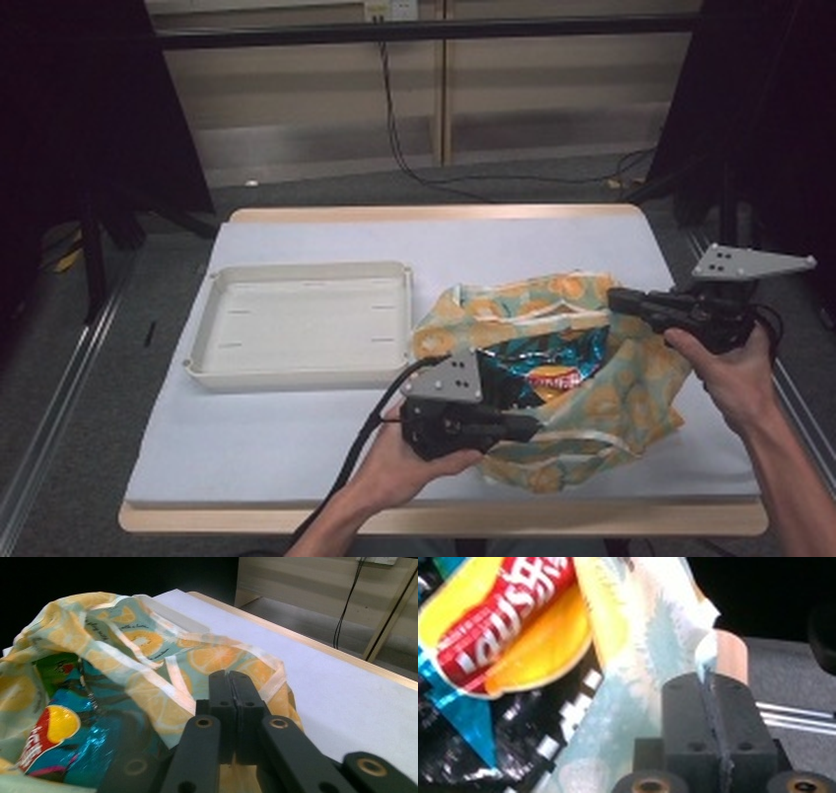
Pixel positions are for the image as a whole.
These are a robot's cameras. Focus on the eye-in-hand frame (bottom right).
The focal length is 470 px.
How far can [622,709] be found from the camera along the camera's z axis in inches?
4.48

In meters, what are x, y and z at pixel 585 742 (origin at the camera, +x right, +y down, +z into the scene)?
(-0.009, 0.015, 0.107)

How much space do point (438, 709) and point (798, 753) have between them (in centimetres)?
126.1

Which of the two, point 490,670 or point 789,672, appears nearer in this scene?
point 490,670

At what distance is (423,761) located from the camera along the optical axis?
11.2cm

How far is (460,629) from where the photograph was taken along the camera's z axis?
0.120 m

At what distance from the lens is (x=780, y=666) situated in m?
1.527

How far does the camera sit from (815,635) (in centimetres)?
33.7

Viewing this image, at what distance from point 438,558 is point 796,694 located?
1414 mm

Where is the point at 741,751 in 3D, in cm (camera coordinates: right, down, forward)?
(2.0, 1.3, 7.9)

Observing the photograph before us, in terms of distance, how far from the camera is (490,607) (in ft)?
0.407

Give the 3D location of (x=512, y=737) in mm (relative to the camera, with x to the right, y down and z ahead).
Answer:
(-29, 16, 121)

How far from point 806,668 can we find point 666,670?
5.003ft

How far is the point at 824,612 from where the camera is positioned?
1.162ft

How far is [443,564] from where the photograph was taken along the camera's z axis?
14.2cm

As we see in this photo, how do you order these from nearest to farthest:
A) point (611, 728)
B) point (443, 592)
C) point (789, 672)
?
1. point (611, 728)
2. point (443, 592)
3. point (789, 672)

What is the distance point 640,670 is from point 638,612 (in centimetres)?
1.8

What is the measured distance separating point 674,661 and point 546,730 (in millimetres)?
38

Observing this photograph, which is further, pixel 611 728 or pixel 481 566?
pixel 481 566

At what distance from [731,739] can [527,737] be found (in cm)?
5.9

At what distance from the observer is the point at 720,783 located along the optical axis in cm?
7.9

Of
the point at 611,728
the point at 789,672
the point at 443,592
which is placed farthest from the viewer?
the point at 789,672
